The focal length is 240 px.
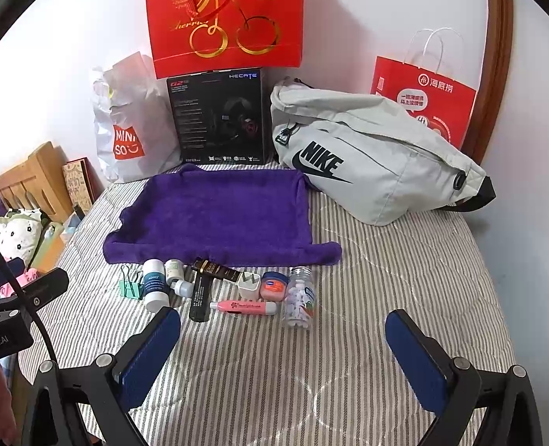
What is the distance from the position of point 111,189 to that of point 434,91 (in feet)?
2.653

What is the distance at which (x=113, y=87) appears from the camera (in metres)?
0.335

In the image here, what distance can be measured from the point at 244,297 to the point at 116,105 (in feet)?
1.461

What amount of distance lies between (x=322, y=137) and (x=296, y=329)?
0.331 m

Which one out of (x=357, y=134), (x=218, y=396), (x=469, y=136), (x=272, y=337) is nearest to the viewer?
(x=218, y=396)

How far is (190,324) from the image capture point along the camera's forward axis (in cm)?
29.0

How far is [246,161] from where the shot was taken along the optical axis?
564 mm

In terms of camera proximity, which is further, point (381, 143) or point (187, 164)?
point (187, 164)

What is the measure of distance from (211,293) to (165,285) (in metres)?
0.069

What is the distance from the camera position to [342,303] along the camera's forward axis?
0.308 m

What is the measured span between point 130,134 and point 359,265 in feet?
1.718

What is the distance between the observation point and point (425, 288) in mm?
313

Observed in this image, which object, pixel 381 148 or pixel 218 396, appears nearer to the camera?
pixel 218 396

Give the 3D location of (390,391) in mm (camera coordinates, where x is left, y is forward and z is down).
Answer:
(-140, 212, 201)

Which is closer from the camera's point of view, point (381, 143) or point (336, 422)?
point (336, 422)

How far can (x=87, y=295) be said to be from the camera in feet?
1.035

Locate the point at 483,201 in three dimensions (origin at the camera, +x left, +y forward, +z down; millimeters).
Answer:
(-411, 343, -52)

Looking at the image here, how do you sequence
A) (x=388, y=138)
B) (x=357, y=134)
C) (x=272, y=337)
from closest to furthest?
(x=272, y=337) → (x=388, y=138) → (x=357, y=134)

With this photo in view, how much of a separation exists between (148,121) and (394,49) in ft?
1.887

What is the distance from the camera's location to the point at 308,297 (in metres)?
0.302

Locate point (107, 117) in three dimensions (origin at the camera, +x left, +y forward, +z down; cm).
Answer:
(37.3, 40.7, -24.2)

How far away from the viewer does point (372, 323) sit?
0.283m

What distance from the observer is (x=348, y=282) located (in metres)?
0.331
